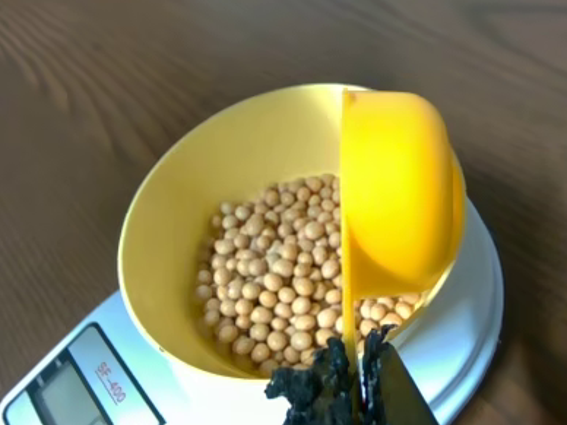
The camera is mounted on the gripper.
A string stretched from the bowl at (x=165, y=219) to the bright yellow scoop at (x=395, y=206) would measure 11.1 cm.
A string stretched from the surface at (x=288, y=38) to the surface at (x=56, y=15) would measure 27.4 cm.
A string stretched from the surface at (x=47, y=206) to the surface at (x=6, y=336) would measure 9.1 cm.
